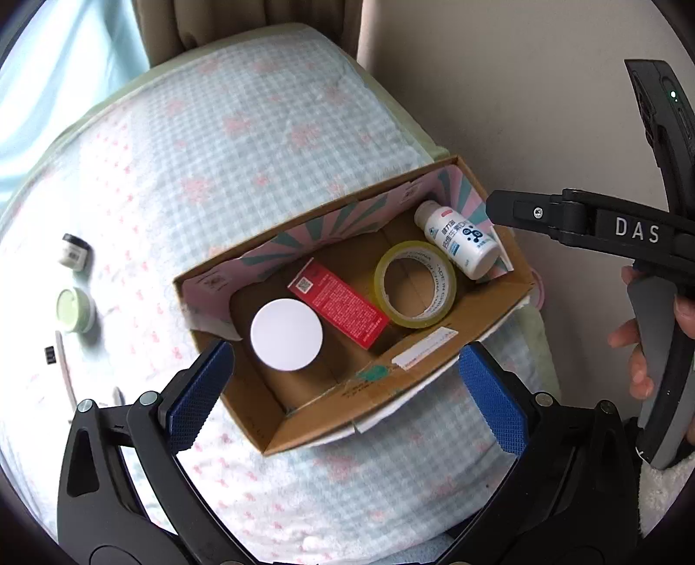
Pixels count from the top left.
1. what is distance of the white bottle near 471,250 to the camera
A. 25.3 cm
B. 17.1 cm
A
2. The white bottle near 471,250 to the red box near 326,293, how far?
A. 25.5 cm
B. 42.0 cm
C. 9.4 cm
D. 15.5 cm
D
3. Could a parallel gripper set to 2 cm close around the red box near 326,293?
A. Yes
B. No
B
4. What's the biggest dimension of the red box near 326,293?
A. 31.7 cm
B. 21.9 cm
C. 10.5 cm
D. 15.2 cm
C
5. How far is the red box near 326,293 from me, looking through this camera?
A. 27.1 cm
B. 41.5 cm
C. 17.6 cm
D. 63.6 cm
A
